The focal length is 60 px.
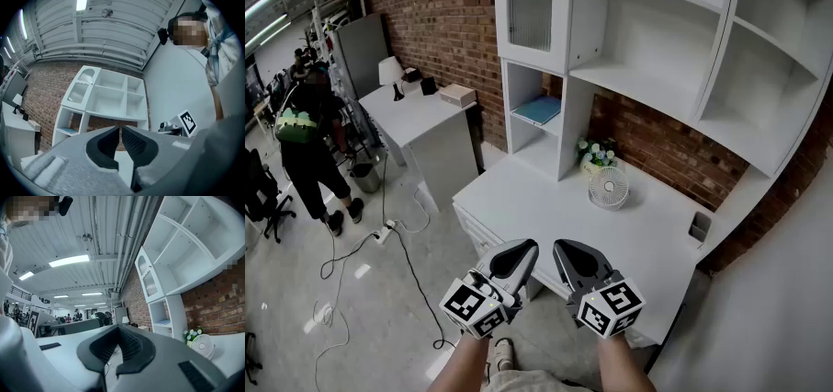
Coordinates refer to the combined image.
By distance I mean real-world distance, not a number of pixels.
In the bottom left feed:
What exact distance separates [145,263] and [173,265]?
311 mm

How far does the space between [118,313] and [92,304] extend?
1975mm

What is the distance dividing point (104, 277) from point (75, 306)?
271.0cm

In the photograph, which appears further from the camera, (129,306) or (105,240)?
(129,306)

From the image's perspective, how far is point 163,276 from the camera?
54.6cm

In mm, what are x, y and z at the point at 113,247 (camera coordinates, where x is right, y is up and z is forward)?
(-241, 1303, 1574)

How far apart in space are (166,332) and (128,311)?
210.3 cm

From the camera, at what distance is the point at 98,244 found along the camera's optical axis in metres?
1.369

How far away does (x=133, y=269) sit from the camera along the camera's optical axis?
185.2cm

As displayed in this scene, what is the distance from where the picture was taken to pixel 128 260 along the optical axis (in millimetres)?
1751

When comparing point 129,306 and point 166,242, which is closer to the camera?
point 166,242

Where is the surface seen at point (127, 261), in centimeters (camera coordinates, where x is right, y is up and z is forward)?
(14.2, 96.4, 175.9)

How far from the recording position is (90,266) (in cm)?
201.1

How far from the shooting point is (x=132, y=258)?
171.4cm

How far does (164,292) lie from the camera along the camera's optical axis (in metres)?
0.489

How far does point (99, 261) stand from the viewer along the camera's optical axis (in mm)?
1686

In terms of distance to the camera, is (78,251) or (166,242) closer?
(166,242)
